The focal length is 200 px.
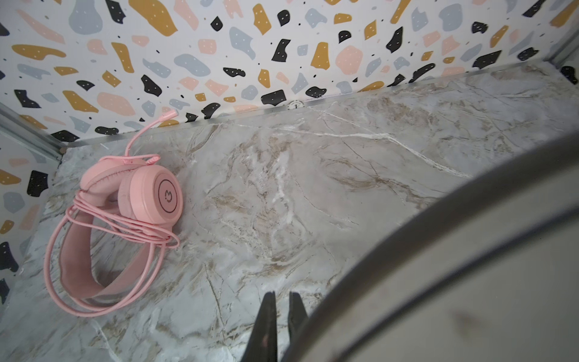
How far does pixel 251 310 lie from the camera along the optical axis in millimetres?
297

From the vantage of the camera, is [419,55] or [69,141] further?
[69,141]

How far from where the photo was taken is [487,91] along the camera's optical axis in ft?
1.429

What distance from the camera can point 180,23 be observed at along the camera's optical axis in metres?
0.334

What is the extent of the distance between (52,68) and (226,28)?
0.308m

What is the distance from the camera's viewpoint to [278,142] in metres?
0.422

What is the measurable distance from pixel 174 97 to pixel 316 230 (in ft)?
1.296

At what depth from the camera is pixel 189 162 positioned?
419 millimetres

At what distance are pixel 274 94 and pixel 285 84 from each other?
1.34 inches

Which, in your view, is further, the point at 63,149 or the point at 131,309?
the point at 63,149

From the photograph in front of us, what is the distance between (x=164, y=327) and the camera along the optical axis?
0.973 ft

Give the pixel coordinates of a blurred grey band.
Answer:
(439, 251)

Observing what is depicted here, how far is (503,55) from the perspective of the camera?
46.8cm

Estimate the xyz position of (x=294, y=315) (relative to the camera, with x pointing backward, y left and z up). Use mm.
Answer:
(-86, -4, -49)

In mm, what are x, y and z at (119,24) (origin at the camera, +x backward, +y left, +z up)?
(-322, 262, 245)

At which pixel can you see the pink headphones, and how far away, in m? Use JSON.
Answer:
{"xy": [134, 201], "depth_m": 0.281}

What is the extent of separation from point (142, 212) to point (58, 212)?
263 mm

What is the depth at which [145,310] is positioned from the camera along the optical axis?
308mm
